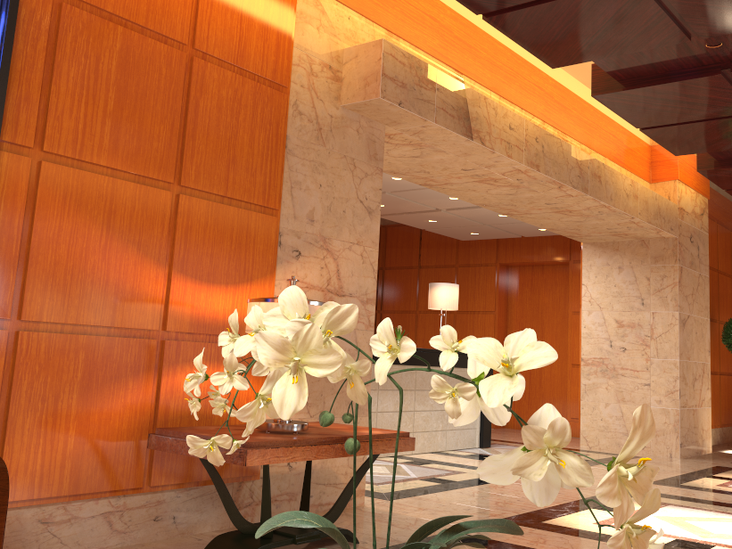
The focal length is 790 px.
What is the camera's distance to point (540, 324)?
42.3 ft

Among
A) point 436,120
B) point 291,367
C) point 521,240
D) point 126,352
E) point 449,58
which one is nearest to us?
point 291,367

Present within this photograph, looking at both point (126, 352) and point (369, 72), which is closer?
point (126, 352)

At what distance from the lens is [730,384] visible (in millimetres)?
12688

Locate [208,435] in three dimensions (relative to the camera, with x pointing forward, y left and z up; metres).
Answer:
(3.79, 0.74, -0.75)

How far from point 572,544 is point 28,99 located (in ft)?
12.5

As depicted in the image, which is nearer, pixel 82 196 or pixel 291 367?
pixel 291 367

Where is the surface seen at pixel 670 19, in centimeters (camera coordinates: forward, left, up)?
(499, -198, 166)

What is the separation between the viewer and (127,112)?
4.11m

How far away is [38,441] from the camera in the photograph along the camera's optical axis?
12.3ft

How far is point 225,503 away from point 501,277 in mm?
9625

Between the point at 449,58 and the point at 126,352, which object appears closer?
the point at 126,352

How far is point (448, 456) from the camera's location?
8710mm

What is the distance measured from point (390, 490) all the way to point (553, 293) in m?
7.28

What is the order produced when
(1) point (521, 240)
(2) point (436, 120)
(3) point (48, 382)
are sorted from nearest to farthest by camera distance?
(3) point (48, 382), (2) point (436, 120), (1) point (521, 240)

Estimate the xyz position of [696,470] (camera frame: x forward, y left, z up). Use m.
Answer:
(8.64, -3.60, -2.12)

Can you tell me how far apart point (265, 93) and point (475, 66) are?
267cm

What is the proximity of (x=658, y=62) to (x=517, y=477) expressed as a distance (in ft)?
18.2

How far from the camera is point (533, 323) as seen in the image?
13.0m

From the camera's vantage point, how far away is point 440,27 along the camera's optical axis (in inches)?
254

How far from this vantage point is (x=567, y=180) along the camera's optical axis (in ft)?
24.6

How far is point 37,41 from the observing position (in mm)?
3734

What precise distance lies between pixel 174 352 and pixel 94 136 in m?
1.21
